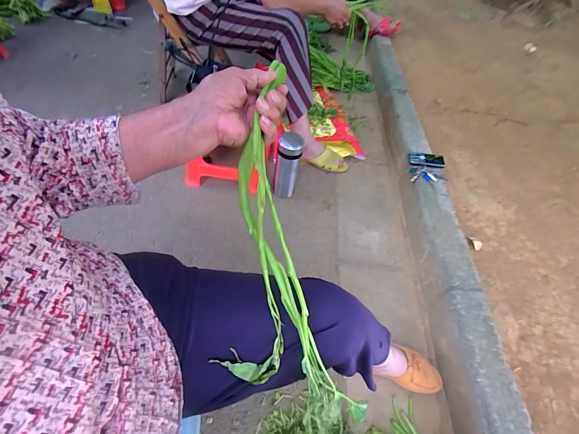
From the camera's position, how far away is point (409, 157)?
1.046 metres

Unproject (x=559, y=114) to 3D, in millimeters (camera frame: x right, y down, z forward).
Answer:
(1280, -485, 1407)

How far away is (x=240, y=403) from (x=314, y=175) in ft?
2.552

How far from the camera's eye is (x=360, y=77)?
1.519m

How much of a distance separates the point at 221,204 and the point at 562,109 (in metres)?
1.676

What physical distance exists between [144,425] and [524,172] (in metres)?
1.424

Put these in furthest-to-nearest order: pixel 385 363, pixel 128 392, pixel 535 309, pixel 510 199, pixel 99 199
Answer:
pixel 510 199 → pixel 535 309 → pixel 385 363 → pixel 99 199 → pixel 128 392

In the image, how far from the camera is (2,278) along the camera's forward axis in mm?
188

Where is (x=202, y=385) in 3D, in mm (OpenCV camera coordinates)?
(-109, 211, 370)

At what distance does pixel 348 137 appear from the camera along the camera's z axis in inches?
50.64

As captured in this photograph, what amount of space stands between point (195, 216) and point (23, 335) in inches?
29.98

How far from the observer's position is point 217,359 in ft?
1.211

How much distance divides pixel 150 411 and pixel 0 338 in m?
0.150

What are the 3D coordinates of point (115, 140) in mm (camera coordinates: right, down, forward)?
(-181, -80, 309)

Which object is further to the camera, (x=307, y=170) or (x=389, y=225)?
(x=307, y=170)

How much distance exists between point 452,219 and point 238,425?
0.784 m

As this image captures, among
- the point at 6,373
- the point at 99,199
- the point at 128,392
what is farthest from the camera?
the point at 99,199

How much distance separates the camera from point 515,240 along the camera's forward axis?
955mm

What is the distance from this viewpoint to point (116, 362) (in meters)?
0.245

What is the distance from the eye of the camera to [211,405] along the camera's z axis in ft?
1.273

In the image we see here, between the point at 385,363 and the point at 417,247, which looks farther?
the point at 417,247

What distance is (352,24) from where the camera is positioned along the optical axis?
1.142 m

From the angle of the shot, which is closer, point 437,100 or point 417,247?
point 417,247
